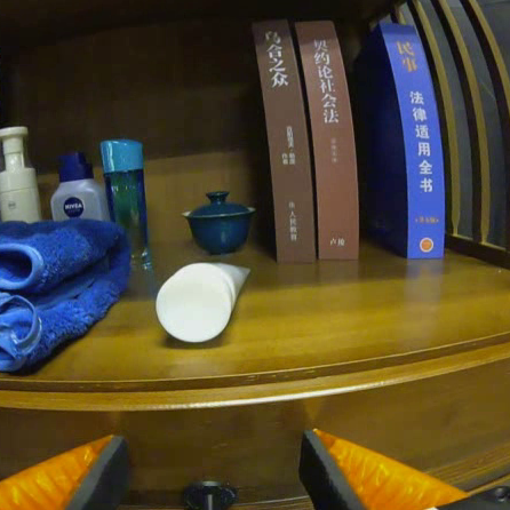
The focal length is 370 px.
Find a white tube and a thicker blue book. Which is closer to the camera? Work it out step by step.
White tube: pixel (199, 300), depth ≈ 17.1 cm
Thicker blue book: pixel (408, 143), depth ≈ 27.0 cm
Comparison: 17.1 < 27.0
Answer: white tube
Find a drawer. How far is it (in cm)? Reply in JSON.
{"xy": [443, 423], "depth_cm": 13.5}
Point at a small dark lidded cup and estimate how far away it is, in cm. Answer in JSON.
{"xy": [220, 222], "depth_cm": 34.8}
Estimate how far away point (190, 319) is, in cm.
17.1
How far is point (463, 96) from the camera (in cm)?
24.6
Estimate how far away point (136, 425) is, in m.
0.13
